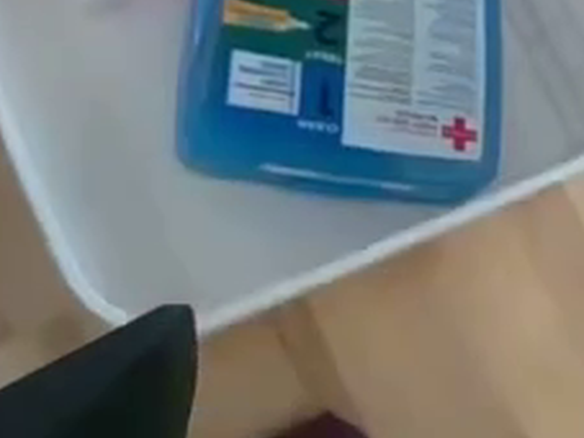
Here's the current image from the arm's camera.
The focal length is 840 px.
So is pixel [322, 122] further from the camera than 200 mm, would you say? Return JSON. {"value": true}
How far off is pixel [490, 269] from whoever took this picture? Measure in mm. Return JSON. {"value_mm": 441}
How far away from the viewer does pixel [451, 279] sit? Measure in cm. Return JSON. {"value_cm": 43.6}
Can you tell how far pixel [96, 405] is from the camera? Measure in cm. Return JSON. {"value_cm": 8.0}
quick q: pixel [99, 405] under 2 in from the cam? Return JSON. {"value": false}
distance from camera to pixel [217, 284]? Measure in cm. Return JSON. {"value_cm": 40.4}
